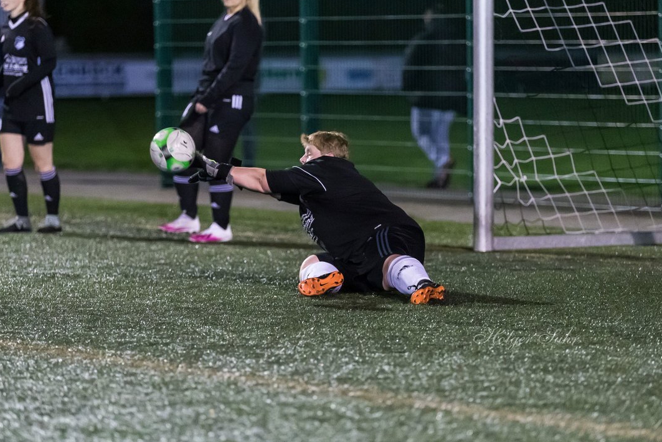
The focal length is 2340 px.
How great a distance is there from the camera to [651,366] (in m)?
9.46

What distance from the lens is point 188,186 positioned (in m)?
18.2

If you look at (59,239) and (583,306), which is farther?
(59,239)

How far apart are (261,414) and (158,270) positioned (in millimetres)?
6559

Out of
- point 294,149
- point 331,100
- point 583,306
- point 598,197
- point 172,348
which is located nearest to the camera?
point 172,348

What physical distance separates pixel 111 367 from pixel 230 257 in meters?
6.28

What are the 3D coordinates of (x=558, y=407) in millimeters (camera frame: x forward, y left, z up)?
(8280, -805, -657)

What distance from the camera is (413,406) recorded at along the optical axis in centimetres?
829

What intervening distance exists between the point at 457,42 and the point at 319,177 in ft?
33.2

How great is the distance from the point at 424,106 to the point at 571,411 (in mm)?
15367

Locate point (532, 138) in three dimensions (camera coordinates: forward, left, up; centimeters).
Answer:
(1801, -155, 63)

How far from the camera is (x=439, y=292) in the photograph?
39.3ft

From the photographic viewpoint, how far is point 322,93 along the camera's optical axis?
25334 millimetres

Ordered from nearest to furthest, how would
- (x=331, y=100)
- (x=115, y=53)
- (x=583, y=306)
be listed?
(x=583, y=306) → (x=331, y=100) → (x=115, y=53)

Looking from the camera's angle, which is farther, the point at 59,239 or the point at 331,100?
the point at 331,100

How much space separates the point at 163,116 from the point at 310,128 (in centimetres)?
231

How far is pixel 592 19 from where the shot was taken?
19352 mm

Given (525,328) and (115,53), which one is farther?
(115,53)

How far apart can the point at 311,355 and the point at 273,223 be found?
9776mm

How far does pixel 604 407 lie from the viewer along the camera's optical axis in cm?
829

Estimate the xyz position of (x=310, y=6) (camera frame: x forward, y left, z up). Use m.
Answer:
(23.69, 0.21, 2.17)

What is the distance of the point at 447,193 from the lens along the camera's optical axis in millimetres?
23079

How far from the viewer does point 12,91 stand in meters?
17.5
